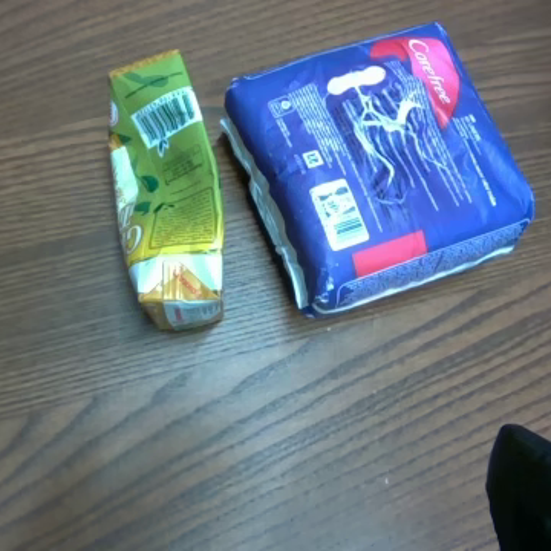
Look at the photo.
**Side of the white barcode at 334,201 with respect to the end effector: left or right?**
Right.

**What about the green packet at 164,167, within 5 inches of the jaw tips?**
No.

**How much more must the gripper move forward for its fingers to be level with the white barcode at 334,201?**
158 millimetres.

